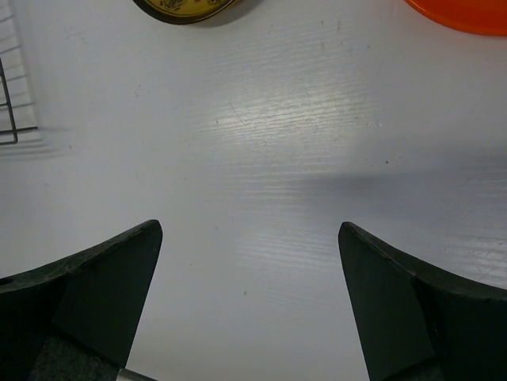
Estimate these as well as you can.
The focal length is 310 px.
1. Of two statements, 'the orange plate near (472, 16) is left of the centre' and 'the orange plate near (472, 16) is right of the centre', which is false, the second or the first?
the first
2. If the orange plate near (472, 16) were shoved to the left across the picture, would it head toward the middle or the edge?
the middle
